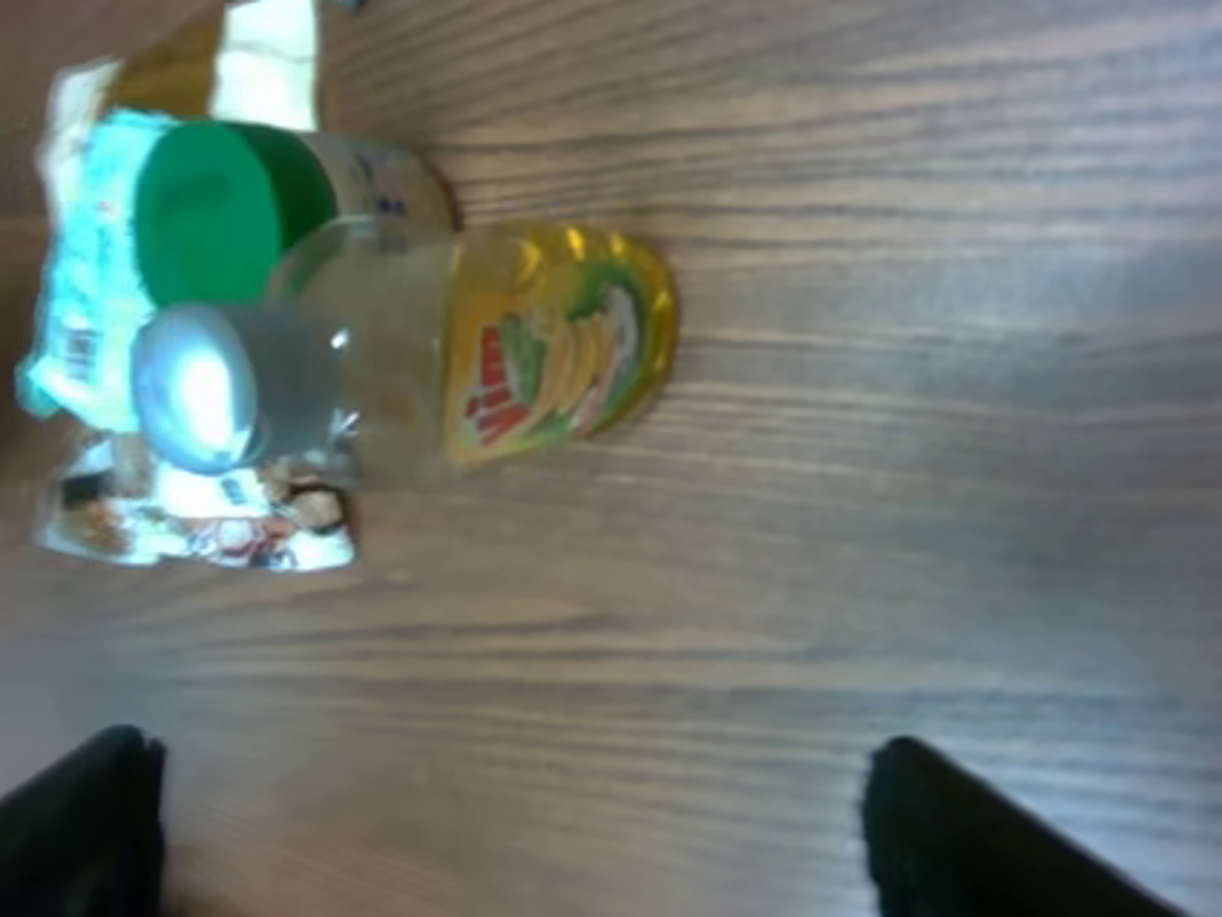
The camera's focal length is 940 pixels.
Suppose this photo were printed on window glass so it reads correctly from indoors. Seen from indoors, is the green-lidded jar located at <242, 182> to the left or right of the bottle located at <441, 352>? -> left
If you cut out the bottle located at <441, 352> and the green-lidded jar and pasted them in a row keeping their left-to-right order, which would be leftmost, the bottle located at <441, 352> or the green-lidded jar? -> the green-lidded jar
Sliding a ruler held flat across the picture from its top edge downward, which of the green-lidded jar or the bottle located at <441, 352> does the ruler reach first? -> the green-lidded jar
